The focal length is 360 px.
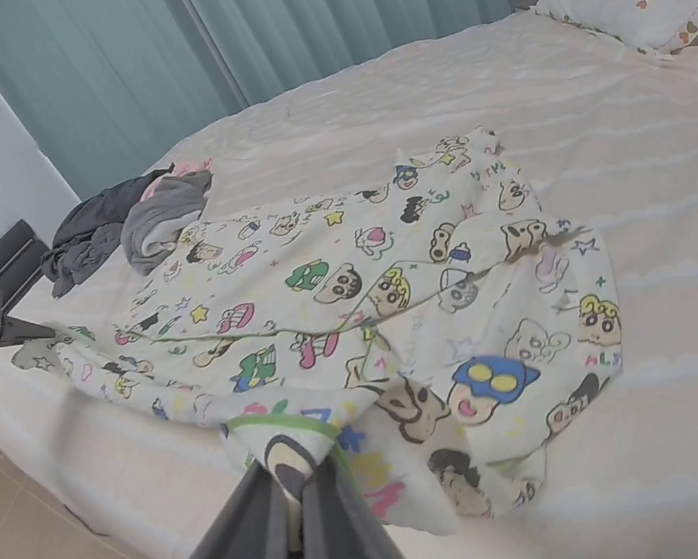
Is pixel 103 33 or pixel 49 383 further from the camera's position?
pixel 103 33

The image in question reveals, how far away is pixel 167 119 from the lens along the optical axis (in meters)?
1.729

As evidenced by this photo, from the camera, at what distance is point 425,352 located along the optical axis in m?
0.258

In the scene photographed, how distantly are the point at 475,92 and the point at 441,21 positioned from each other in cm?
104.2

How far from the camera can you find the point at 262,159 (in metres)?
0.768

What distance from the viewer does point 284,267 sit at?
0.416m

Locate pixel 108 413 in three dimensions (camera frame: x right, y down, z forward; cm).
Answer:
(-26.7, 15.7, 33.5)

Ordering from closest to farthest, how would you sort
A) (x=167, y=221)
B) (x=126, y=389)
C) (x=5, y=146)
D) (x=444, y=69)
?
(x=126, y=389) < (x=167, y=221) < (x=444, y=69) < (x=5, y=146)

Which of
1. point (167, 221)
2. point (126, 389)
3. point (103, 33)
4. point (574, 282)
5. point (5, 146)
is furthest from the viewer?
point (5, 146)

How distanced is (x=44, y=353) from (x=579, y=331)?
0.557 m

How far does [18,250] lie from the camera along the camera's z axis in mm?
1748

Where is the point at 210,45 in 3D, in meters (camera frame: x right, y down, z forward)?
(-0.632, -1.133, 1.426)

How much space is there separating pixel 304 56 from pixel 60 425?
1.671 meters

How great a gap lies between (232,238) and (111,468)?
352mm

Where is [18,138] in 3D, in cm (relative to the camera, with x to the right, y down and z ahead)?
(-226.4, -98.7, 171.2)

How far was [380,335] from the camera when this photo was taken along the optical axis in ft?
0.957

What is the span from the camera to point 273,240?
47.8 centimetres

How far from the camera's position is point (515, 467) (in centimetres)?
18.8

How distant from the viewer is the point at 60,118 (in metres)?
1.712

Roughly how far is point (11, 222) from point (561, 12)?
308.4 cm

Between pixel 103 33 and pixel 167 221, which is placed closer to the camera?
pixel 167 221

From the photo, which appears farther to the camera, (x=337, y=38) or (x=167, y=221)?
(x=337, y=38)

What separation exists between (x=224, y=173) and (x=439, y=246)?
64.1cm
